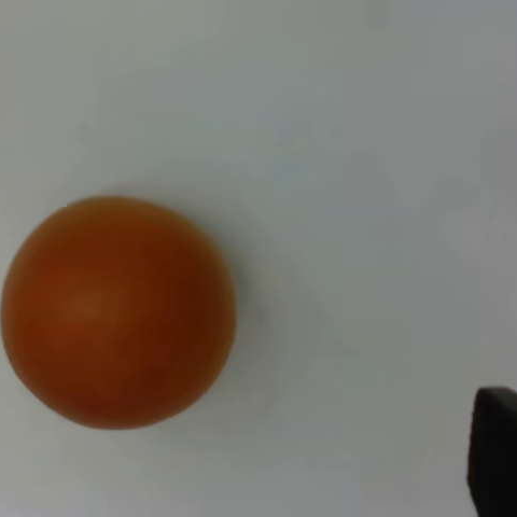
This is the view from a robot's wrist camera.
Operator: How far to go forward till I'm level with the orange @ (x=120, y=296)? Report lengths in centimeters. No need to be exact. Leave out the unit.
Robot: 4
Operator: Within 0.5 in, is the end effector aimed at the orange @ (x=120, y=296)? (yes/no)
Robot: no
